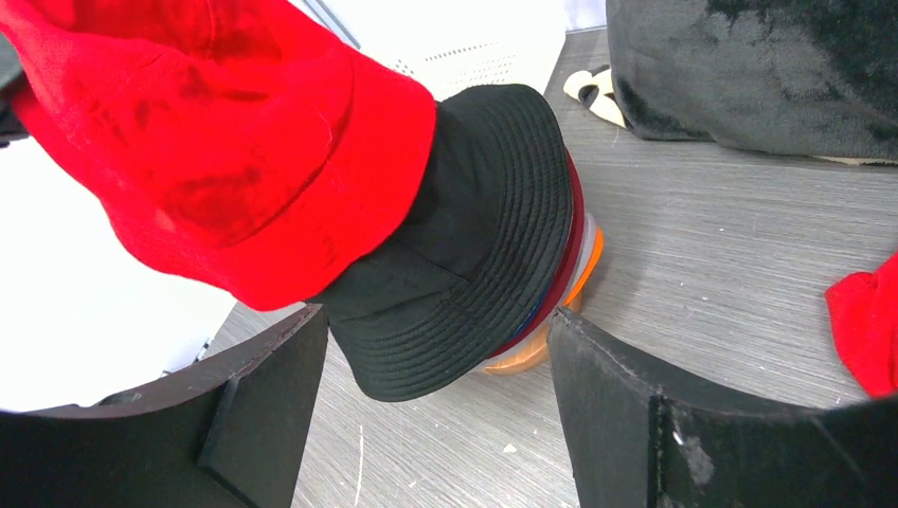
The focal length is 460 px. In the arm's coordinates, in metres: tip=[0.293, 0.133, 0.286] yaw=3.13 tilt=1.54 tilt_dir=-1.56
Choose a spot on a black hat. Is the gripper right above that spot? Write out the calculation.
Black hat: pixel (431, 301)
Spot straight below the gripper: (640, 476)
Offset right in the picture ≈ -0.070 m
Offset up in the picture ≈ 0.083 m
Picture right, in the arm's axes = (cos(yaw), sin(yaw)) = (cos(3.13), sin(3.13)) = (-1.000, 0.012)
Picture up, in the arm's axes = (-sin(yaw), cos(yaw)) = (-0.012, -1.000)
Move = offset right · picture right + offset up · picture up = -0.070 · (-1.000, 0.012) + 0.083 · (-0.012, -1.000) = (0.069, -0.084) m
Target = tip + move = (0.293, 0.133) + (0.069, -0.084) = (0.362, 0.049) m
Length of the move = √(0.069² + (-0.084)²) = 0.109 m
Lined up (within 0.02 m)? 0.109 ≥ 0.02, so no
